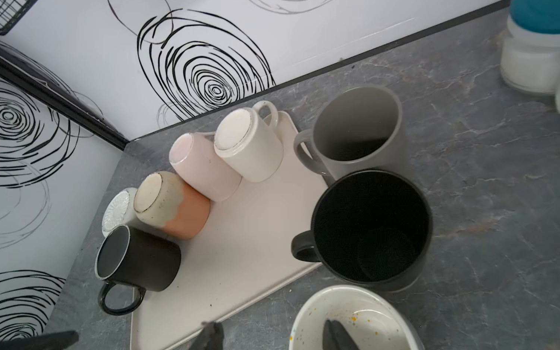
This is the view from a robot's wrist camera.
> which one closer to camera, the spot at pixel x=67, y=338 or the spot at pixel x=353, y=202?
the spot at pixel x=67, y=338
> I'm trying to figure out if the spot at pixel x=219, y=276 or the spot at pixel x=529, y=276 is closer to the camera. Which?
the spot at pixel x=529, y=276
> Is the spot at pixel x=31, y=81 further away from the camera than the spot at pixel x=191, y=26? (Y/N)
Y
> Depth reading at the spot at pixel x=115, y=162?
31.3 inches
